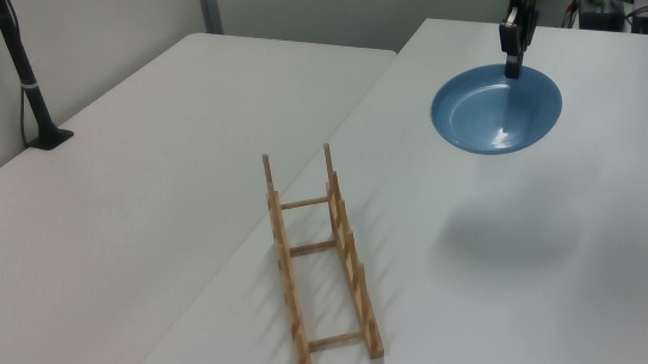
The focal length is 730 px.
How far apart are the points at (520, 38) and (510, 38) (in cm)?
3.5
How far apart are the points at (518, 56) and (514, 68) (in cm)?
1.9
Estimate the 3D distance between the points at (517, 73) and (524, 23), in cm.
8.2
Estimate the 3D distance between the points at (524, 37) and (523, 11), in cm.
4.4
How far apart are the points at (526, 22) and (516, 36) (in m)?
0.04
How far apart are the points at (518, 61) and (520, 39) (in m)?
0.04
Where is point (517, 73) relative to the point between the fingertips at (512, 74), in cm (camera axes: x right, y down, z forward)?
0.5, 0.1, -1.4
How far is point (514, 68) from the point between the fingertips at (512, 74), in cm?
2.3
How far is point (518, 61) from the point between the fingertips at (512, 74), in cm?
2.8
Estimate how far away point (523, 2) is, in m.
1.08
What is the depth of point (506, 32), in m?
1.08
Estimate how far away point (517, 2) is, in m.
1.08
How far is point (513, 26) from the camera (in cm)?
107.2
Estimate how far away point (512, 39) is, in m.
1.09
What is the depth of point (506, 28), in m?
1.08
